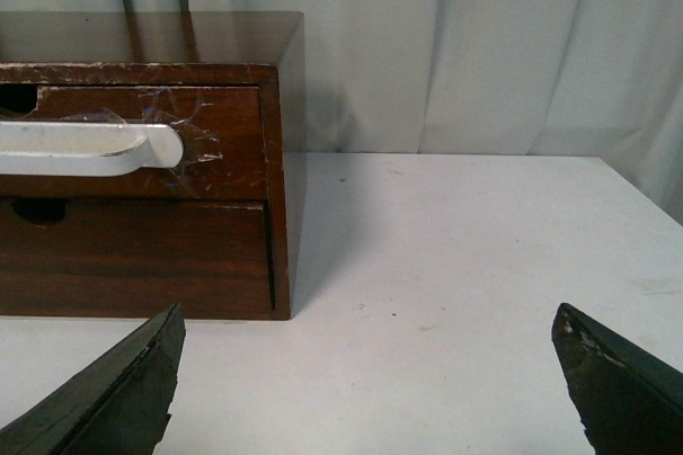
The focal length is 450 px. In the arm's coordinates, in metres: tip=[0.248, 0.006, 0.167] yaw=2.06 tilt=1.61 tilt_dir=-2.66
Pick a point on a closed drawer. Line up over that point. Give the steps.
Closed drawer: pixel (228, 117)
Going straight down, the gripper lands: below the picture
Offset right in the picture ≈ -0.068 m
Offset up in the picture ≈ 0.198 m
Picture right, in the arm's axes = (cos(yaw), sin(yaw)) = (cos(2.06), sin(2.06)) = (-0.470, 0.883)
Picture up, in the arm's axes = (-sin(yaw), cos(yaw)) = (-0.883, -0.470)
Move = offset right × picture right + offset up × picture up = -0.068 × (-0.470, 0.883) + 0.198 × (-0.883, -0.470) = (-0.143, -0.153) m
Target = tip + move = (0.248, 0.006) + (-0.143, -0.153) = (0.105, -0.147) m
Length of the move = √((-0.143)² + (-0.153)²) = 0.209 m
Lined up before moving (within 0.02 m)? 0.209 ≥ 0.02, so no
